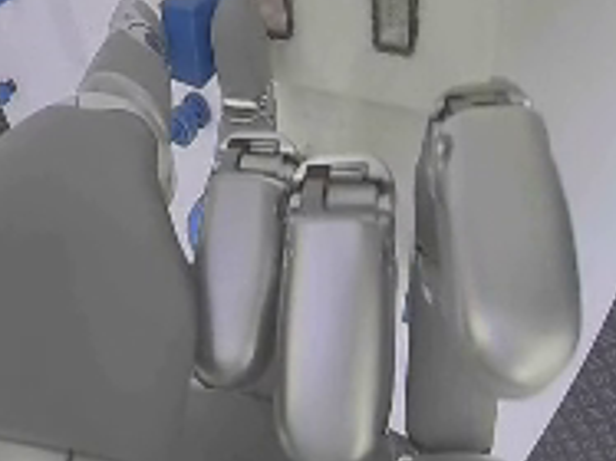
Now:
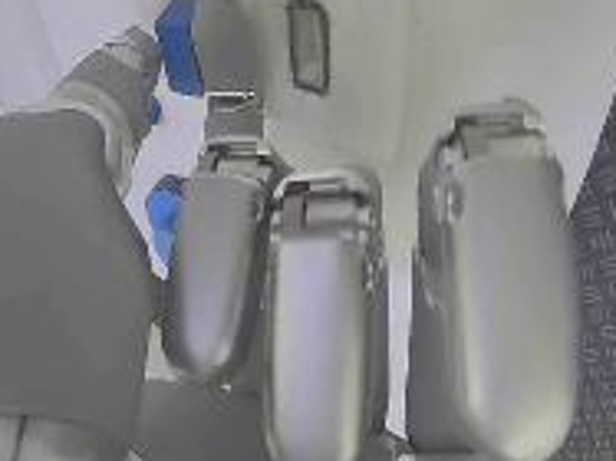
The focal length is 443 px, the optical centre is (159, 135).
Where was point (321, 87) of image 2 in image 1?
[406, 46]
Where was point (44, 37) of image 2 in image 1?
[77, 47]
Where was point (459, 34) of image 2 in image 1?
out of view
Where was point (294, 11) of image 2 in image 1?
out of view
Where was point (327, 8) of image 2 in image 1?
out of view
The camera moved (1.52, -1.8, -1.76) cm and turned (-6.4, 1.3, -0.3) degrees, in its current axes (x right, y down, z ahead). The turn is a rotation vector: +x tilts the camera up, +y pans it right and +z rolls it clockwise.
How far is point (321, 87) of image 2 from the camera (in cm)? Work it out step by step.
In image 1: (406, 46)
Lens distortion: too large to triangulate
Estimated depth ≈ 11.8 cm
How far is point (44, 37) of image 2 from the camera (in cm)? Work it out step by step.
In image 1: (77, 47)
Lens distortion: too large to triangulate
Estimated depth ≈ 22.7 cm
